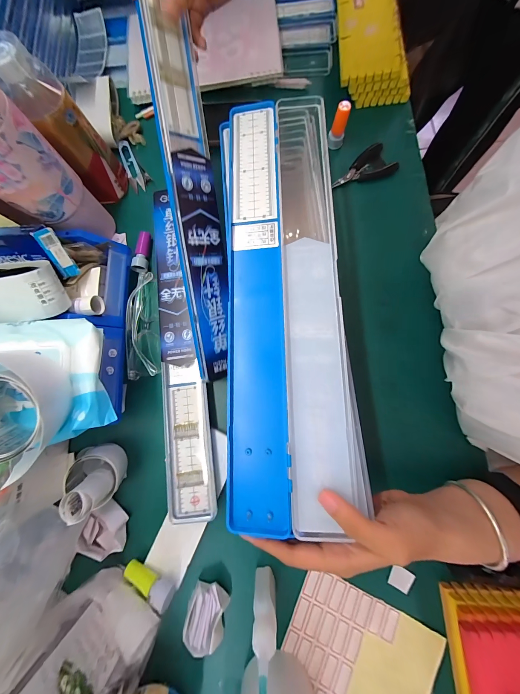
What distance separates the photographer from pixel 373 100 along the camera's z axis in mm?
382

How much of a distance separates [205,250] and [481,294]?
0.875ft

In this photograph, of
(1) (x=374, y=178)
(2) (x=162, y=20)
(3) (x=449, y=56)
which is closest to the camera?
(2) (x=162, y=20)

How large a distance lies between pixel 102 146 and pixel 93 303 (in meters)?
0.225

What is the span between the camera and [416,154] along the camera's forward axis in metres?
0.376

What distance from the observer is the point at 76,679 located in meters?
0.210

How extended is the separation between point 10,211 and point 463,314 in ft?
1.593

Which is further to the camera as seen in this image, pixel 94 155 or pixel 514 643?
pixel 94 155

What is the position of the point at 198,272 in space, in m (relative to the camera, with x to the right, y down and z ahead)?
(-0.073, -0.090, 0.290)

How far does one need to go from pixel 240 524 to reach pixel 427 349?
0.313 meters

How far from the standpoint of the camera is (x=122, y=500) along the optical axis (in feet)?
1.124

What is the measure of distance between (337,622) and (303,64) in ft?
2.520

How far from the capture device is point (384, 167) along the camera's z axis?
1.223 ft

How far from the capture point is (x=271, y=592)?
0.290 m

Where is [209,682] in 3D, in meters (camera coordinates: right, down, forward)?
(-0.060, 0.366, 0.325)

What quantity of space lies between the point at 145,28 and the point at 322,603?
0.636 metres

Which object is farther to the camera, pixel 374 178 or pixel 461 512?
pixel 374 178

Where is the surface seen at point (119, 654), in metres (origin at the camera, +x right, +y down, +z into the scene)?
(-0.137, 0.287, 0.269)

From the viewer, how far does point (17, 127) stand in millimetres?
208

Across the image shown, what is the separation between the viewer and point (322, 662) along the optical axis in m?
0.320

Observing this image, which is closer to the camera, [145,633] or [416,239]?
[145,633]

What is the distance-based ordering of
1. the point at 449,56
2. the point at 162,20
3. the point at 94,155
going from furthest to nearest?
the point at 449,56
the point at 94,155
the point at 162,20

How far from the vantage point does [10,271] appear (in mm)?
244
